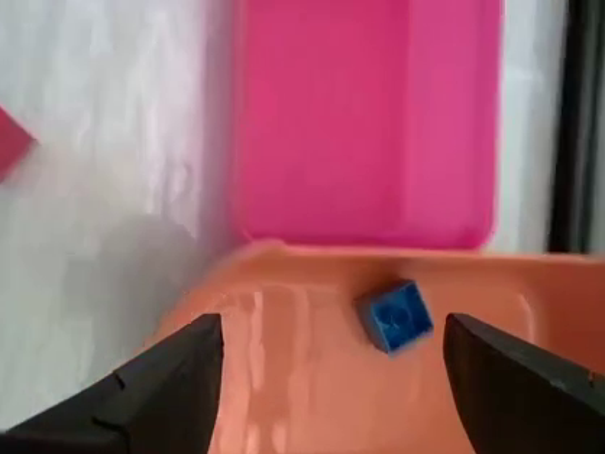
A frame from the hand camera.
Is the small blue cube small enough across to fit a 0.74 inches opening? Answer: no
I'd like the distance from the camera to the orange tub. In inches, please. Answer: 10.6 inches
